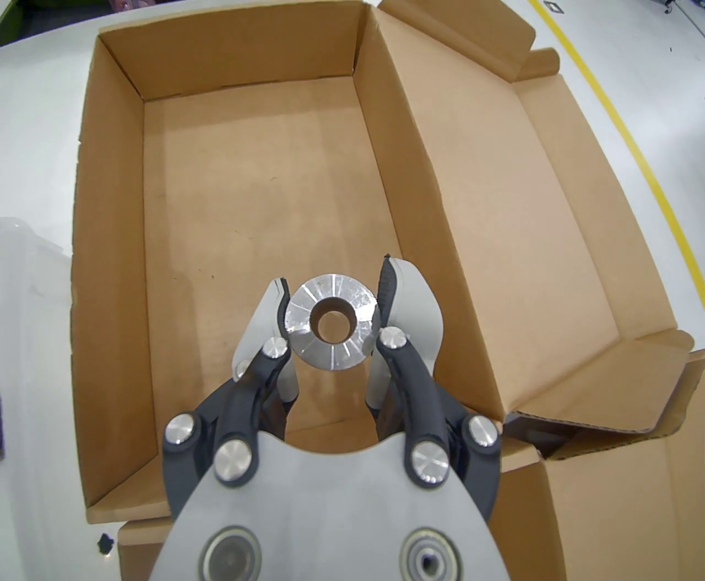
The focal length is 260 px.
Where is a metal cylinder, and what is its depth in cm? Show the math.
Position in the image: (326, 293)
Opposite edges: (316, 367), (347, 276)
Size in the image = sqrt((347 - 316)^2 + (367 - 276)^2) = 96 px
Actual size: about 4.0 cm
Depth = focal length * actual size / size in the image = 260 * 4.0 / 96 = 10.8 cm
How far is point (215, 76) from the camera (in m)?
0.232
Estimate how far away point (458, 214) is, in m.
0.162
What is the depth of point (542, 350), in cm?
16.0
